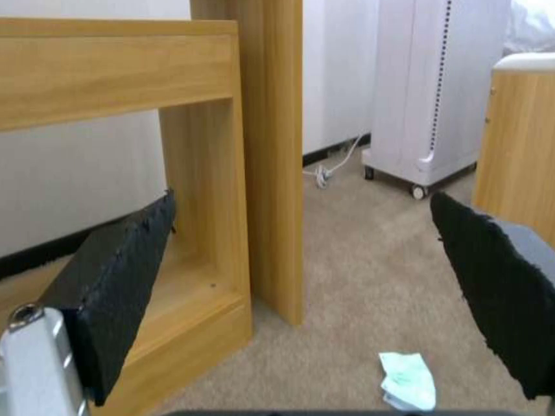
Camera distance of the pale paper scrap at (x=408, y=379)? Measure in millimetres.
600 mm
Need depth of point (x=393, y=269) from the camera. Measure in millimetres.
919 mm
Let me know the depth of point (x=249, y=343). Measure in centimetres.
71.6 cm
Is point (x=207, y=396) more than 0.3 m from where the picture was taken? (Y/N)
Y
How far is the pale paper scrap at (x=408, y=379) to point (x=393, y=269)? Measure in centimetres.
34.9 cm
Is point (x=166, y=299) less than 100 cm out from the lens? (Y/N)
Y
